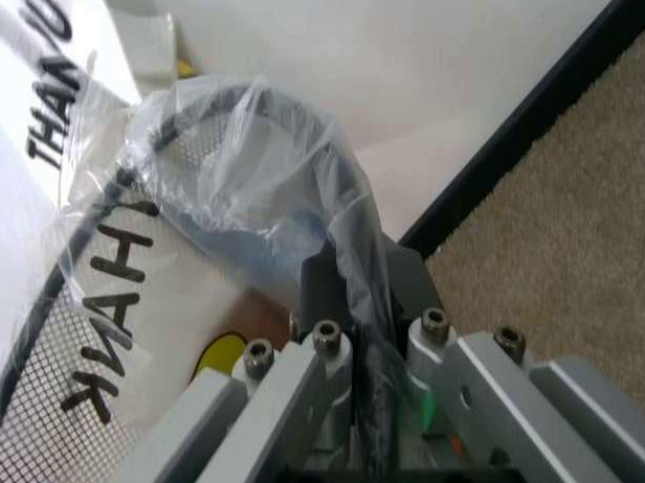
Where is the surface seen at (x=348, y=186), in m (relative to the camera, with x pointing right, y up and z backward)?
(0.009, 0.015, -0.123)

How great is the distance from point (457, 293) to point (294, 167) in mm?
365

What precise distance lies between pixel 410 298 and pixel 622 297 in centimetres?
32.0

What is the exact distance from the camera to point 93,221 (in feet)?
0.613

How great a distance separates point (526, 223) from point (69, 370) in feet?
1.470

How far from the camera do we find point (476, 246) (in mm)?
444

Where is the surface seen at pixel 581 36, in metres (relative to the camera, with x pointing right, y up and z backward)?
(0.286, 0.170, -0.377)

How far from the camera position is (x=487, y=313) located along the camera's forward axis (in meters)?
0.405

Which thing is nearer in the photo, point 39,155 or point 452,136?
point 39,155

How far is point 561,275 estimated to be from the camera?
1.174 ft

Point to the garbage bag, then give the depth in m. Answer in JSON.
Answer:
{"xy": [268, 188], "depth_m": 0.144}

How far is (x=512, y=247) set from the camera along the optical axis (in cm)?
40.8

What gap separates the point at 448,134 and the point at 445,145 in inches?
0.44

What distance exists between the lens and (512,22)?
0.359 m

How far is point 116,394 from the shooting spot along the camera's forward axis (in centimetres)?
19.5

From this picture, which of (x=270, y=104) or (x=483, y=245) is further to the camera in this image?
(x=483, y=245)

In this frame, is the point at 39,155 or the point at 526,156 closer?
the point at 39,155

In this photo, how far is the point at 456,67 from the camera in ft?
1.224
